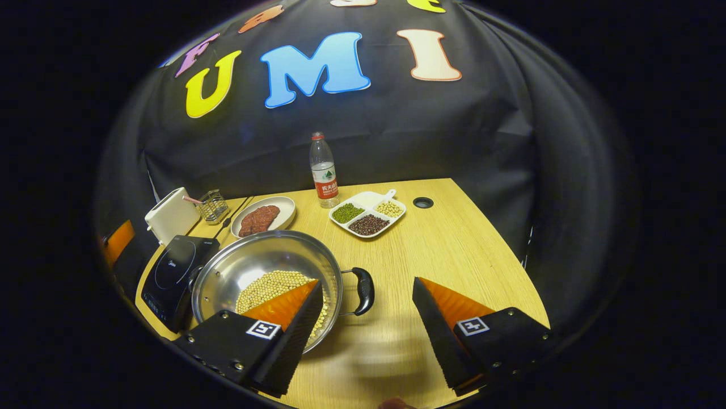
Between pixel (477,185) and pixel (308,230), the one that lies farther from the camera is pixel (477,185).
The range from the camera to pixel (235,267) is 0.27 m.
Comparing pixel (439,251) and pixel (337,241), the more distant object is pixel (337,241).
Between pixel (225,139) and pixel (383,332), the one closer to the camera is pixel (383,332).
